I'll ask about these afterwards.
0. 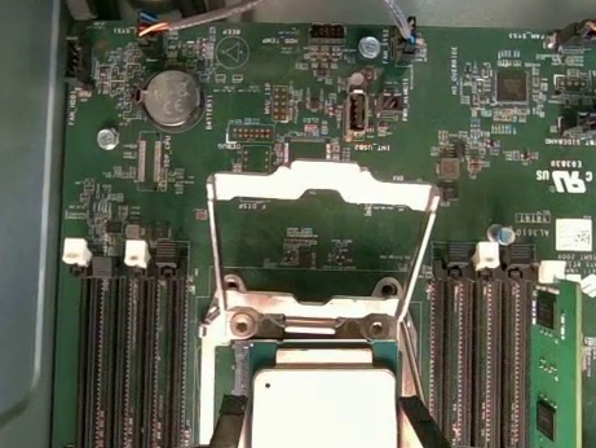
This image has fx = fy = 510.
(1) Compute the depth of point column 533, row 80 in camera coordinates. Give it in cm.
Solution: 18.4 cm from the camera.
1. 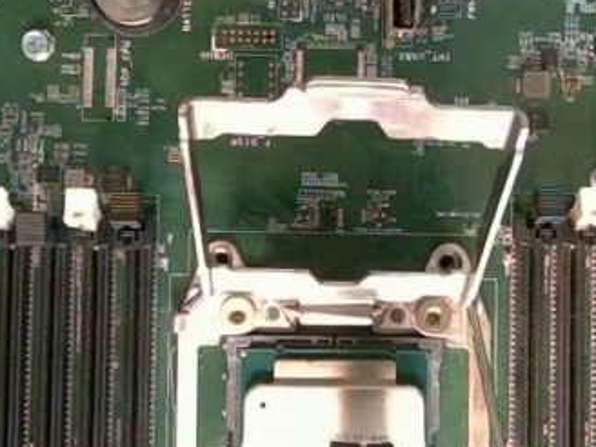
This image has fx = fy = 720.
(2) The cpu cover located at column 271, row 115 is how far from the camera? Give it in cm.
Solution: It's about 12.3 cm away.
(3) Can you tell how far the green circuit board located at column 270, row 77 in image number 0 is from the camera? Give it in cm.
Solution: 18.4 cm from the camera.
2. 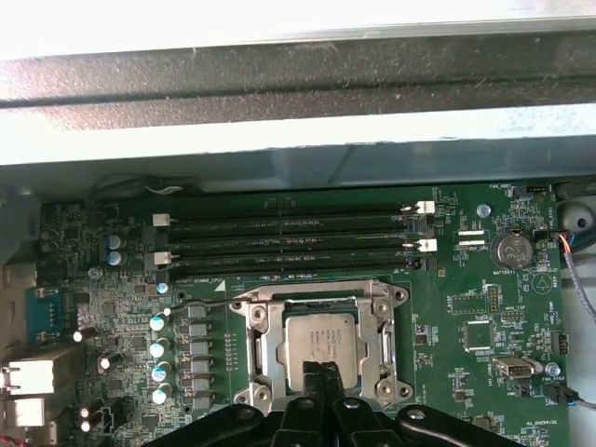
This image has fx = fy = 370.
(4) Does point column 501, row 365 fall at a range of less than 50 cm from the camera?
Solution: Yes.
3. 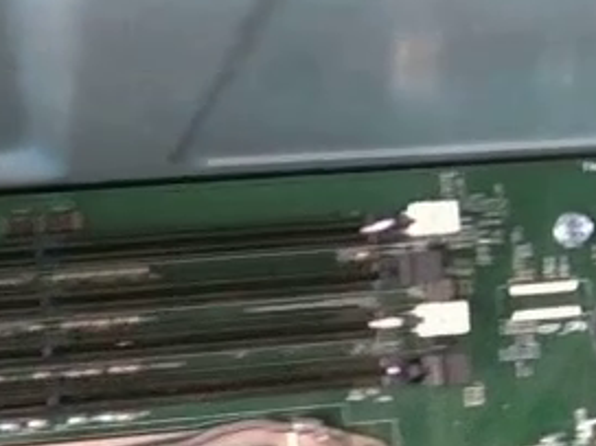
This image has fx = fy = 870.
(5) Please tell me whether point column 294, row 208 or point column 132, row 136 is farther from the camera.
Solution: Point column 294, row 208 sits farther back.
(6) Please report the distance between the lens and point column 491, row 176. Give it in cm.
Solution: Depth: 20.7 cm.
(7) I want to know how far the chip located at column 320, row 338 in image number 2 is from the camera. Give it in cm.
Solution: Close to 20.4 cm.
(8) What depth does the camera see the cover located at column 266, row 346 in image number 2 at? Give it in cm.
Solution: Maybe 20.5 cm.
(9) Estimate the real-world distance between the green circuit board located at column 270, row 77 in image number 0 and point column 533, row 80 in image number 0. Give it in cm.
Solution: They're about 9.6 cm apart.
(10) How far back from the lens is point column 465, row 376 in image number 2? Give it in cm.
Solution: 21.3 cm, roughly.
